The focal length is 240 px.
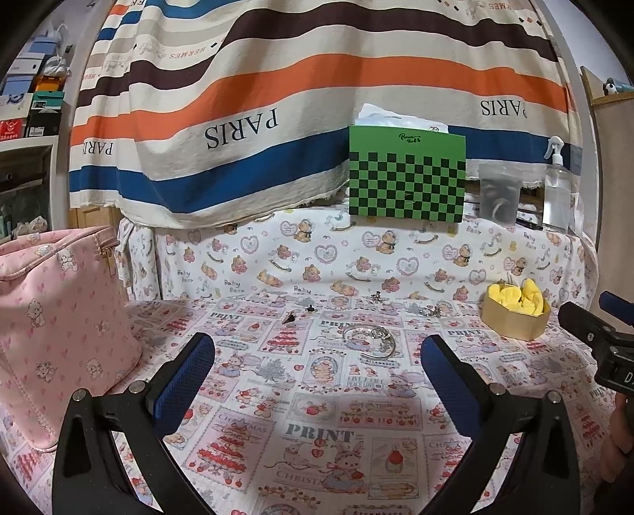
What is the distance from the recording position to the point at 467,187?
422mm

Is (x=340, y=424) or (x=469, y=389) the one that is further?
(x=340, y=424)

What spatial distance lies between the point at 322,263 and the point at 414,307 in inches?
6.53

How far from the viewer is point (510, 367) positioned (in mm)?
195

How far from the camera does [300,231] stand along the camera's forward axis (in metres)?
0.39

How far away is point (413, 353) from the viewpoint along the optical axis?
0.832 feet

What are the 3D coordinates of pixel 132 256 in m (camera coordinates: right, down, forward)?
(-0.428, -0.020, 0.453)

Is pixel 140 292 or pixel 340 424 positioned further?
pixel 140 292

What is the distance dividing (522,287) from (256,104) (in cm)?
54.7

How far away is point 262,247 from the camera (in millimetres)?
403

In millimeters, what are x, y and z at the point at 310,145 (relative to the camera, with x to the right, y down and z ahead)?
(-7, -188, 354)

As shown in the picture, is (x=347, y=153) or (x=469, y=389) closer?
(x=469, y=389)

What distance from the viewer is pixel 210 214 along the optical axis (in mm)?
373

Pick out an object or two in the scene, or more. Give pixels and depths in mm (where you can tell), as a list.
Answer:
- gold hexagonal box [514, 317]: 247 mm
- pink bag [51, 313]
- silver bracelet [370, 341]

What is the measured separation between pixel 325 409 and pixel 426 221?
0.30 m

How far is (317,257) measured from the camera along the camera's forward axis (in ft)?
1.29

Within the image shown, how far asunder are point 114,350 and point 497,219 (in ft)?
1.93

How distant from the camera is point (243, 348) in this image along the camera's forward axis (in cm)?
27.0
